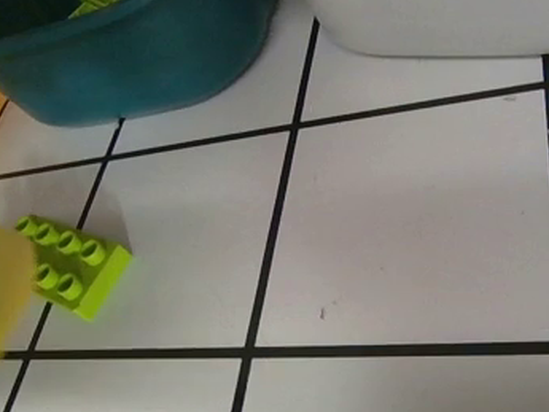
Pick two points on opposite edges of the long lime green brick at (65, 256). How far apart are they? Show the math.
Real span ≈ 3.0 cm
Edges: (46, 297), (79, 230)
Apparent span = √((79 − 46)² + (297 − 230)²) = 75 px
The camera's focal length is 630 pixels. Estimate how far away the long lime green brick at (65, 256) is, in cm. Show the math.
Depth = focal length × real span / apparent span = 630 × 3.0 / 75 = 25.2 cm
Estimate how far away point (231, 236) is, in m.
0.241
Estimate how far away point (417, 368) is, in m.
0.184
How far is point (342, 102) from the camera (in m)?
0.258
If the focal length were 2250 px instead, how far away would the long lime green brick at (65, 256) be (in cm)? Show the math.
Depth = focal length × real span / apparent span = 2250 × 3.0 / 75 = 90.0 cm
